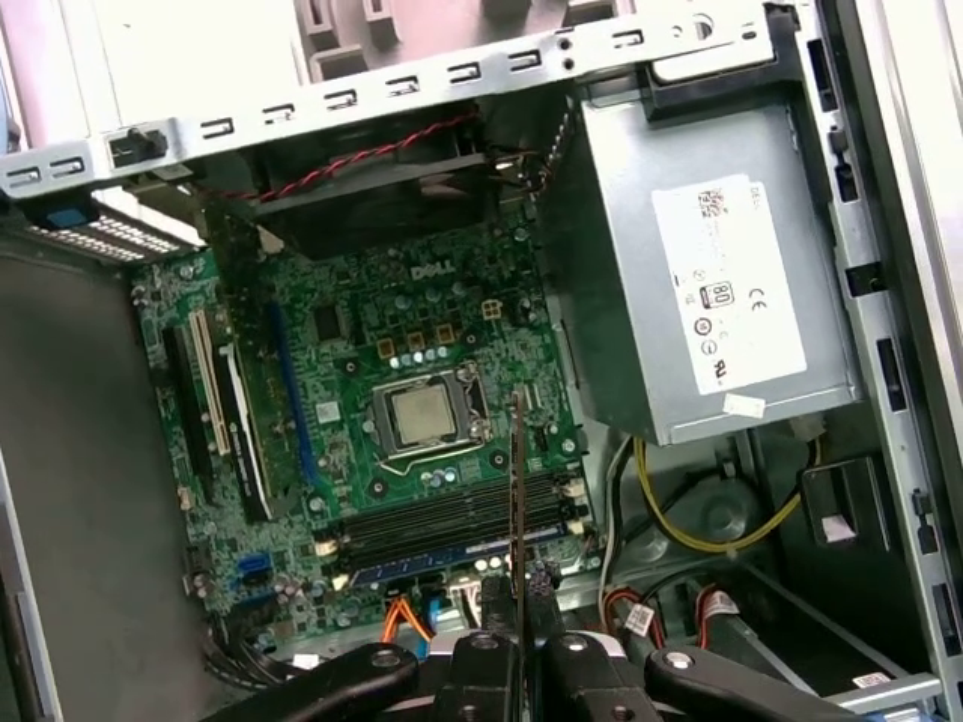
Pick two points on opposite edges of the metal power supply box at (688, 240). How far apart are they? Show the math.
True size ≈ 11.8 cm
Opposite edges: (662, 125), (731, 430)
Size in pixels = √((731 − 662)² + (430 − 125)²) = 313 px
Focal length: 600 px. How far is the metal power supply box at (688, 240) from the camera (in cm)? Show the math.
Distance from the camera = focal length × true size / size in pixels = 600 × 11.8 / 313 = 22.6 cm
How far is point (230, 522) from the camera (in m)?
0.358
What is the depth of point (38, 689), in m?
0.207
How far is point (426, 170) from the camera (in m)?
0.220
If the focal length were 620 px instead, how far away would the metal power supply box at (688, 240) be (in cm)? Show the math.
Distance from the camera = focal length × true size / size in pixels = 620 × 11.8 / 313 = 23.4 cm
